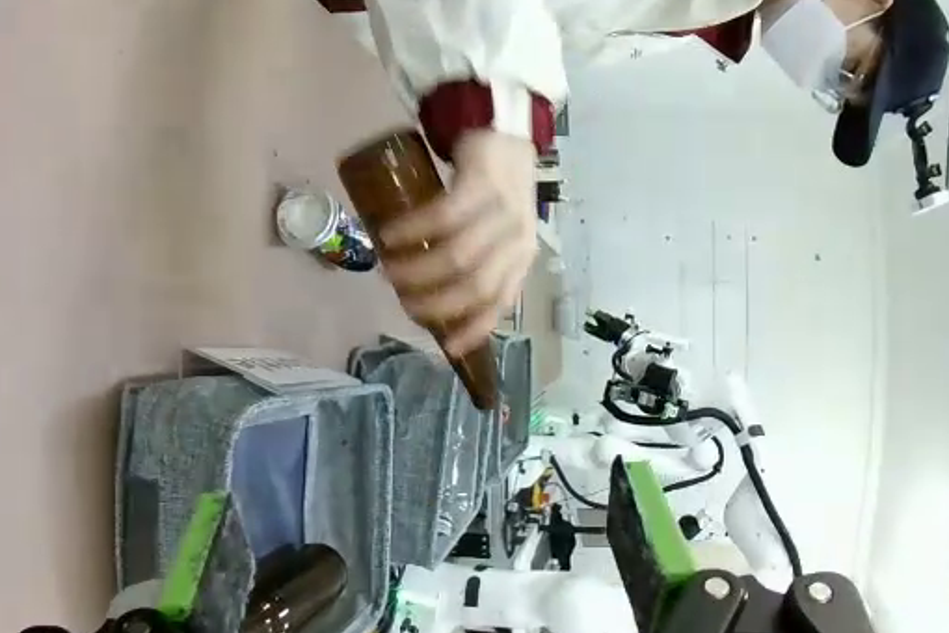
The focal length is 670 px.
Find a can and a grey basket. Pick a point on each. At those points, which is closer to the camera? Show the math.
Can: at (315, 222), depth ≈ 53.6 cm
Grey basket: at (181, 425), depth ≈ 35.8 cm
Compare the depths: 35.8 < 53.6
Answer: grey basket
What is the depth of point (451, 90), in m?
0.389
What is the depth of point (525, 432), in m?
1.261
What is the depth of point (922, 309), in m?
2.562
